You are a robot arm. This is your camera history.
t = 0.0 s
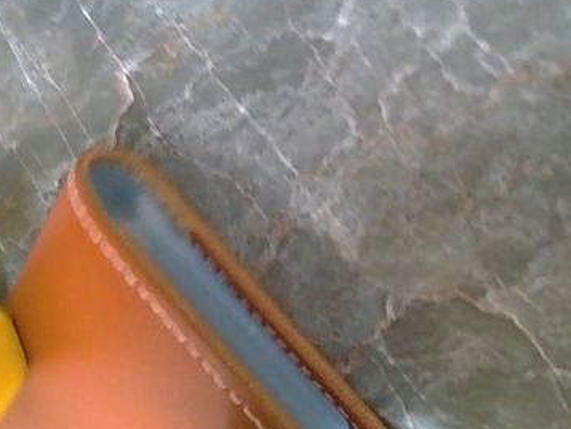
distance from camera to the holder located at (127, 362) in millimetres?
Looks like 103 millimeters.
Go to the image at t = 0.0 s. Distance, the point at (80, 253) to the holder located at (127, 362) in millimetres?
20 millimeters or so.
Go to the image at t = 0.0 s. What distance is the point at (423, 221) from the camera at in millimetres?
The camera is 89 millimeters from the point at (423, 221).
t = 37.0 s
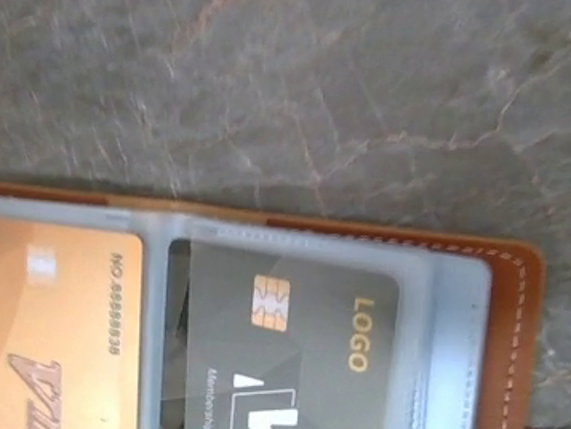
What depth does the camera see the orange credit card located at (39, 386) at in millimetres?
The camera is 159 millimeters from the orange credit card located at (39, 386).
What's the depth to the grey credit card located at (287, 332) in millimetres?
Its depth is about 135 millimeters.
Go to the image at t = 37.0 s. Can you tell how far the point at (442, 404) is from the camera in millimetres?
It's about 127 millimeters away.
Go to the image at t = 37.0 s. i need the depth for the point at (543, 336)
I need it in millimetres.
Somewhere near 128 millimeters.
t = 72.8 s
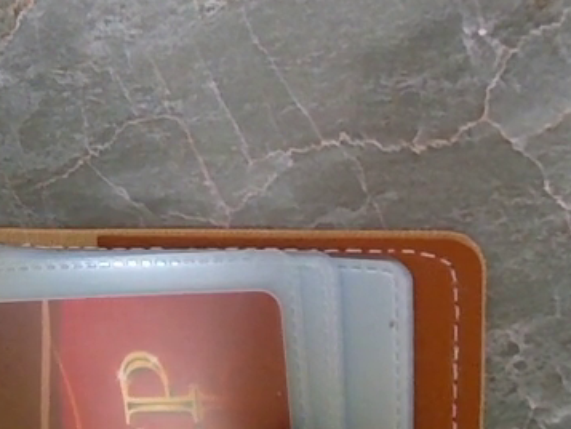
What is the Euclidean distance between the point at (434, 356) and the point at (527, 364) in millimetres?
They're about 14 millimeters apart.
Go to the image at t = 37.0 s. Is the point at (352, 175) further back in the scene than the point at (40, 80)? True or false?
false
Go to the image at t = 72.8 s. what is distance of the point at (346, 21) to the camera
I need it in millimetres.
Looks like 86 millimeters.
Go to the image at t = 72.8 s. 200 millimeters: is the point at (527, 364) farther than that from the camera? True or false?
false
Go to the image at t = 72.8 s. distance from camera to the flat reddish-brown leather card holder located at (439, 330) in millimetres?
Around 86 millimeters.
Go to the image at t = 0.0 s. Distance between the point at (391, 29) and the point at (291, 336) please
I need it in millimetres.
It comes to 50 millimeters.
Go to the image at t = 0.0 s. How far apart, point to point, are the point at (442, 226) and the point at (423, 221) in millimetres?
Roughly 3 millimeters in a straight line.
